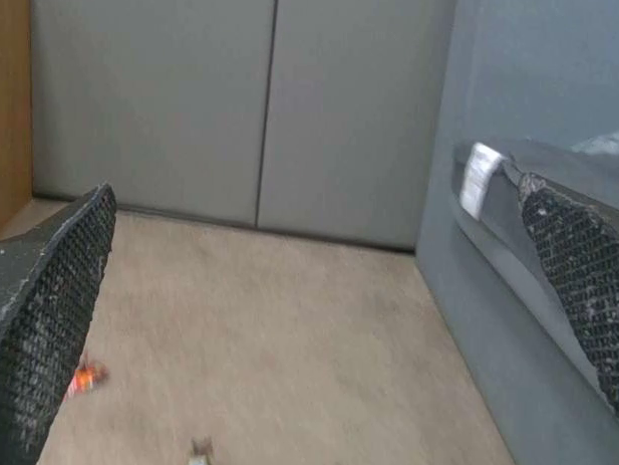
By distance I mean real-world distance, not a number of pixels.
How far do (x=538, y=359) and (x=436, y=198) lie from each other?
404 millimetres

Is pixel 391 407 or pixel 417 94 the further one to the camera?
pixel 417 94

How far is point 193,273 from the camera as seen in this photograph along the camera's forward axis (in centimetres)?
90.7

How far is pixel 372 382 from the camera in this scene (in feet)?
2.536

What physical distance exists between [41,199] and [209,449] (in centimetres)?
70.1

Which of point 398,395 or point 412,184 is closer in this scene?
point 398,395

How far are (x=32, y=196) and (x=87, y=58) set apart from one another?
26.5 centimetres

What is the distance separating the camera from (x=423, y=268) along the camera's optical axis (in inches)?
43.40

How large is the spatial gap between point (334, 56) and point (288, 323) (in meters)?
0.441

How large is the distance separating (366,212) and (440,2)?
0.373 m

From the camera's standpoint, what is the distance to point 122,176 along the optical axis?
1069 mm

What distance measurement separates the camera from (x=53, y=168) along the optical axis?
1048mm

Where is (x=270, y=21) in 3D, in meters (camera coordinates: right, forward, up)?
(-0.081, 0.993, 0.325)

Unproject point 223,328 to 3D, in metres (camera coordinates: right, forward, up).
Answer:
(-0.138, 0.789, -0.113)

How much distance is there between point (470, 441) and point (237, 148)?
0.624m

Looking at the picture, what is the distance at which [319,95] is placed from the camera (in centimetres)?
104.9

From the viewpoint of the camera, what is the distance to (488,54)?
3.067ft

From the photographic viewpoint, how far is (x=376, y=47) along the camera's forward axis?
103.3 centimetres

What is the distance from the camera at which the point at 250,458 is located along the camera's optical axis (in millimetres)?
596

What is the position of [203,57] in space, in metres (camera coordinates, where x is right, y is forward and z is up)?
(-0.222, 1.000, 0.273)

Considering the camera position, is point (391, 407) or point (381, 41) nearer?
point (391, 407)
